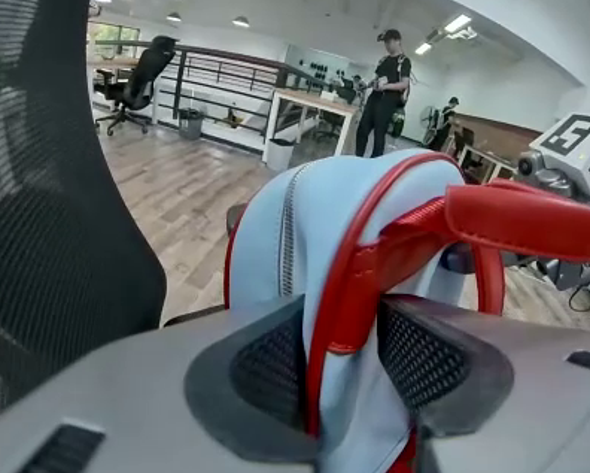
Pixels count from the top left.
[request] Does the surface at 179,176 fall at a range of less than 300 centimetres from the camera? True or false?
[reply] True.
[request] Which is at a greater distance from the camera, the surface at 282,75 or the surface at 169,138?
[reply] The surface at 169,138.
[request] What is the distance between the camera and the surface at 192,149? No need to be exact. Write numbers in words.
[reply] Two hundred twenty-three centimetres.
